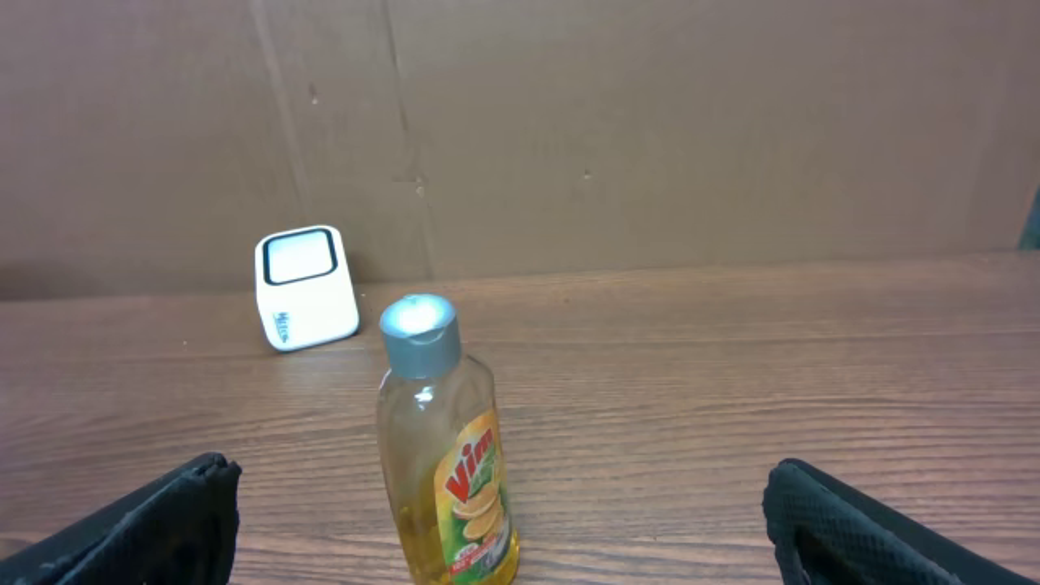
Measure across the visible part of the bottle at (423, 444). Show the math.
True span ≈ 5.1 cm
Edges: (381, 451), (498, 433)
Span in pixels = √((498 − 381)² + (451 − 433)²) = 118 px
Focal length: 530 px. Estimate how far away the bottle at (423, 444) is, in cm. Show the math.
Depth = focal length × true span / span in pixels = 530 × 5.1 / 118 = 22.9 cm
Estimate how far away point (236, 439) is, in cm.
40.9
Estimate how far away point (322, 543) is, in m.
0.312
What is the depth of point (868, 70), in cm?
51.4
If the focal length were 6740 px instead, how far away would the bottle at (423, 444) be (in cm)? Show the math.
Depth = focal length × true span / span in pixels = 6740 × 5.1 / 118 = 291.3 cm
